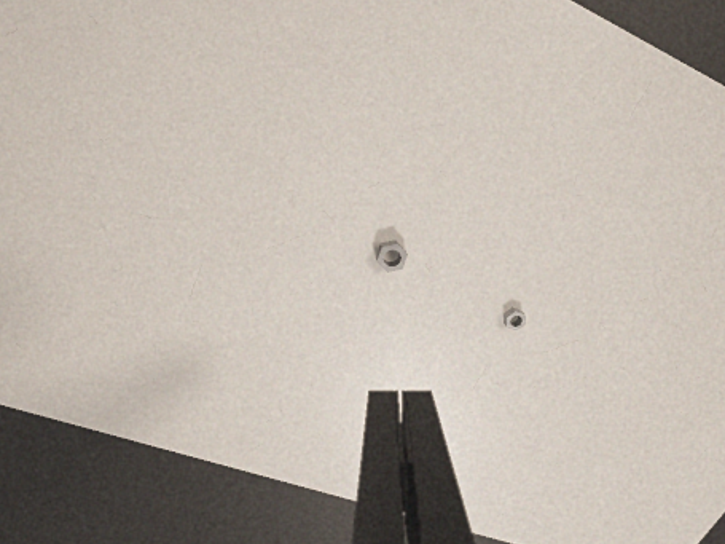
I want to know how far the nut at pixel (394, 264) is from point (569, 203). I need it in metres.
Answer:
The real-world distance between the nut at pixel (394, 264) and point (569, 203) is approximately 0.088 metres.
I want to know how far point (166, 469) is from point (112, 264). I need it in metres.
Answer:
The real-world distance between point (166, 469) and point (112, 264) is approximately 0.121 metres.
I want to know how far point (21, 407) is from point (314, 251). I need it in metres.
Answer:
The real-world distance between point (21, 407) and point (314, 251) is approximately 0.170 metres.
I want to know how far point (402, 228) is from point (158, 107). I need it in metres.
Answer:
The real-world distance between point (402, 228) and point (158, 107) is approximately 0.117 metres.
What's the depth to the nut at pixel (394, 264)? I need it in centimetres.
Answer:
Along the camera's viewing axis, the nut at pixel (394, 264) is 21.5 centimetres out.
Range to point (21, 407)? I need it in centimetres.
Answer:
From the lens, point (21, 407) is about 23.4 centimetres away.
